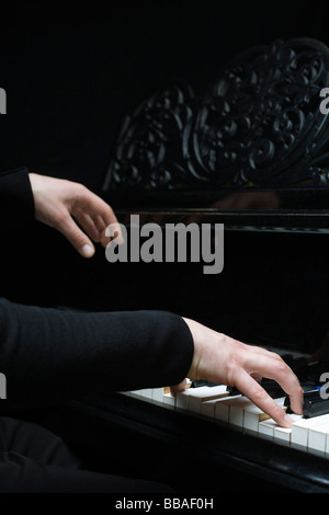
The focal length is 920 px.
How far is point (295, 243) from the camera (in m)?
1.419
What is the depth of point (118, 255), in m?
1.666
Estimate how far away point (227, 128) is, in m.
1.575
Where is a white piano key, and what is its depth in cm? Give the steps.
Position in the image: (257, 416)
Endpoints: (244, 426), (284, 397)
Apparent size = sqrt((284 - 244)^2 + (426 - 397)^2) = 49 px
Actual size ≈ 6.5 cm
Distance = focal length * actual size / apparent size = 920 * 6.5 / 49 = 122.0 cm
